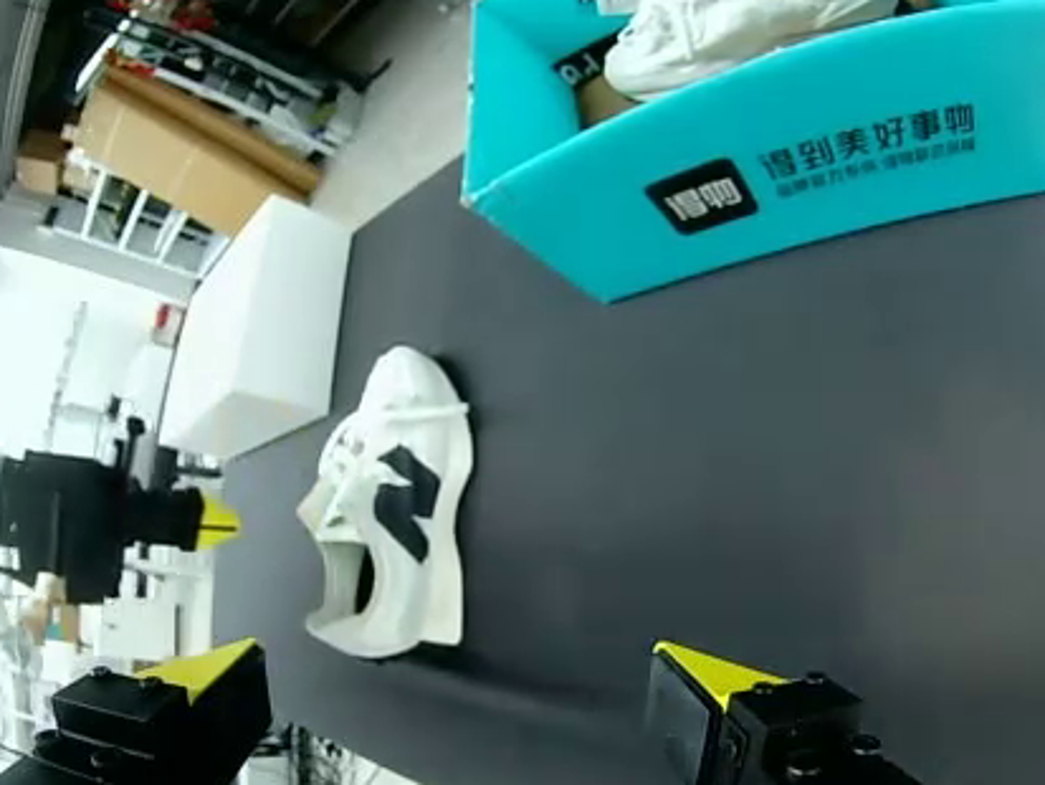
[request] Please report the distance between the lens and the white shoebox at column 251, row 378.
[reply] 60.6 cm
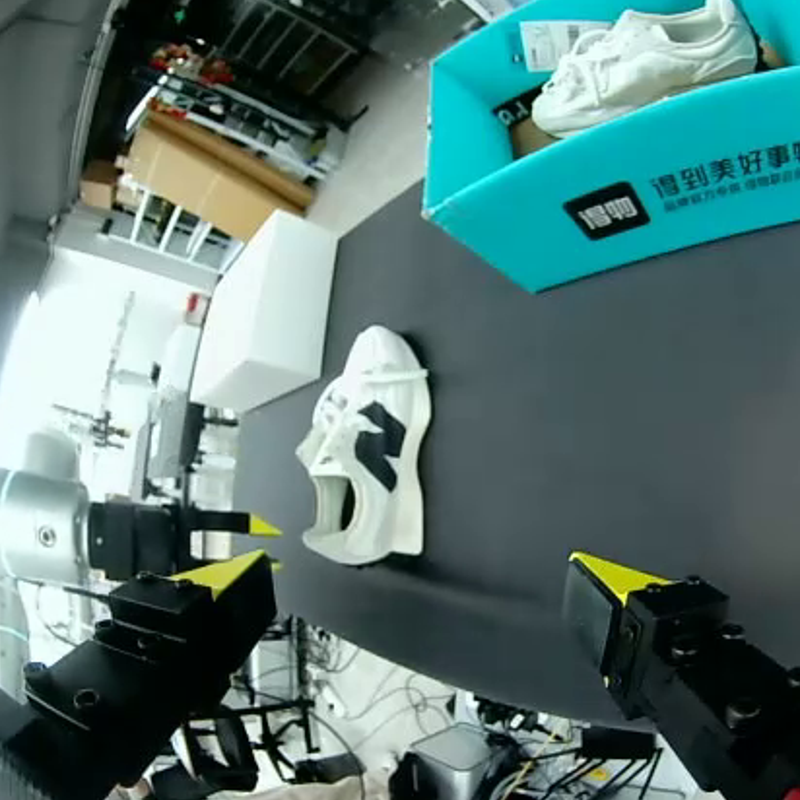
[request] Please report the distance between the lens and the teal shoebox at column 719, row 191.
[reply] 20.9 cm
